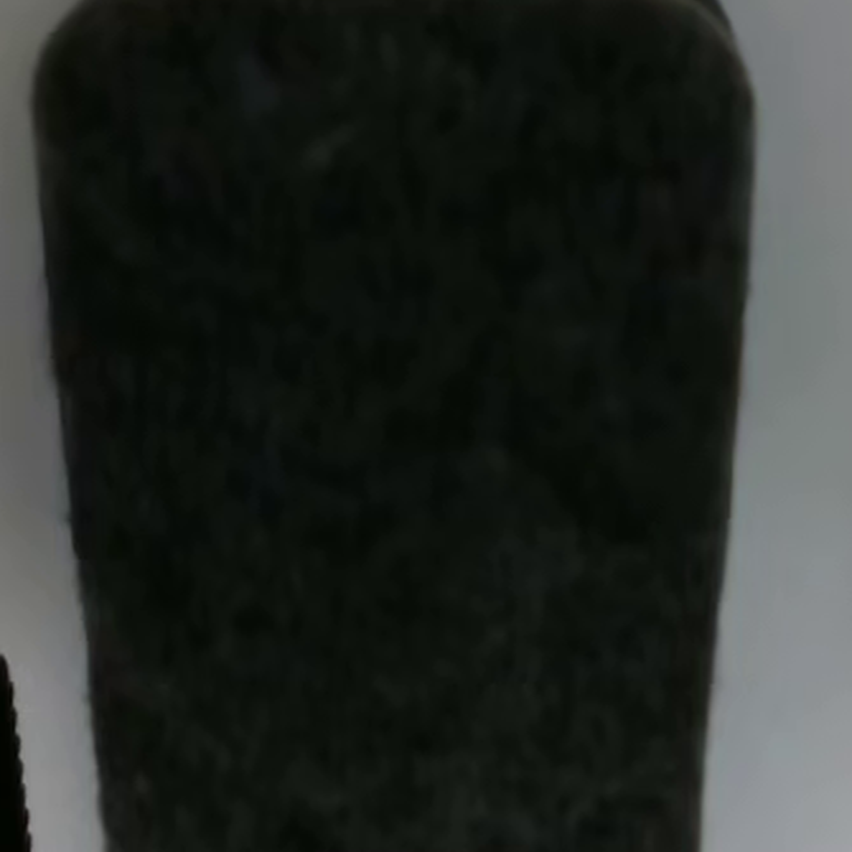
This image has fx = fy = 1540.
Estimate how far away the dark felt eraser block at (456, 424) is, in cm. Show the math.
Physical size ≈ 4.7 cm
Edge pixels: (62, 424), (733, 424)
Apparent size = 733 - 62 = 671 px
Distance from the camera = focal length * physical size / apparent size = 1540 * 4.7 / 671 = 10.8 cm
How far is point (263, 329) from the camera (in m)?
0.104
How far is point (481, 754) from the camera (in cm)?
11.8
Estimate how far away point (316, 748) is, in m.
0.118
